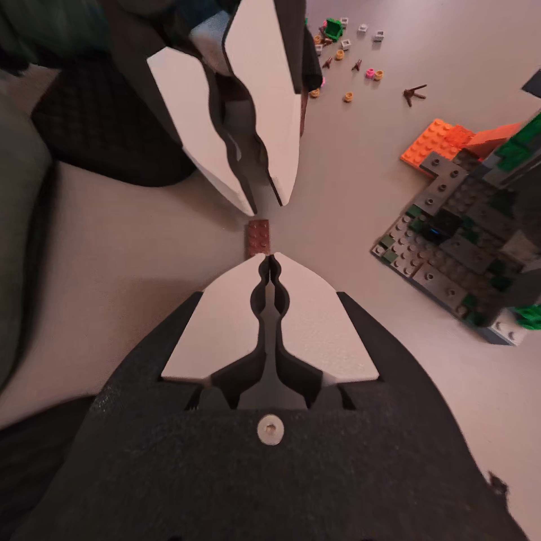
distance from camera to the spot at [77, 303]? Estimated at 185 millimeters.
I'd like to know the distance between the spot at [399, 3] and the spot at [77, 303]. roughly 420 millimeters
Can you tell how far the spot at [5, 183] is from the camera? Roughly 173 millimeters.
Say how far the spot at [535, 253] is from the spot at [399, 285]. Roughly 89 millimeters.
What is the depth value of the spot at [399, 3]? Around 233 millimeters.
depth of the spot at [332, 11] Approximately 239 millimeters.
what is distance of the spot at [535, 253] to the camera Maybe 153 millimeters.
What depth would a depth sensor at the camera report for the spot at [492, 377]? About 144 millimeters from the camera.
